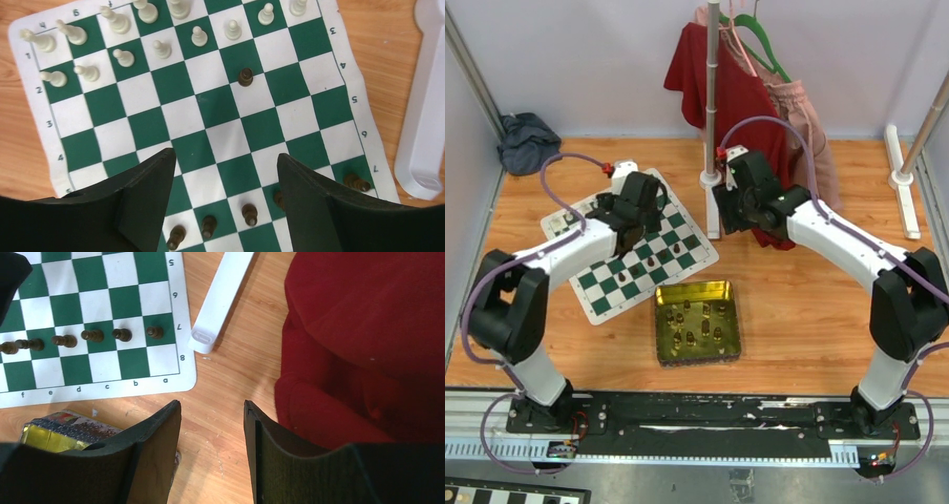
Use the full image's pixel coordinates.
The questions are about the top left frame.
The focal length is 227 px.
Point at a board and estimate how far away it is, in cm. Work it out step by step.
Position in the image: (218, 104)
Opposite edges: (36, 125), (375, 125)
Size in pixels = 375 - 36 = 339 px
Real size ~ 35.1 cm
Distance from the camera = focal length * real size / size in pixels = 227 * 35.1 / 339 = 23.5 cm
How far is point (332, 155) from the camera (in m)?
0.23
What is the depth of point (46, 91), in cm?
23.4
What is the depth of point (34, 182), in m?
0.24
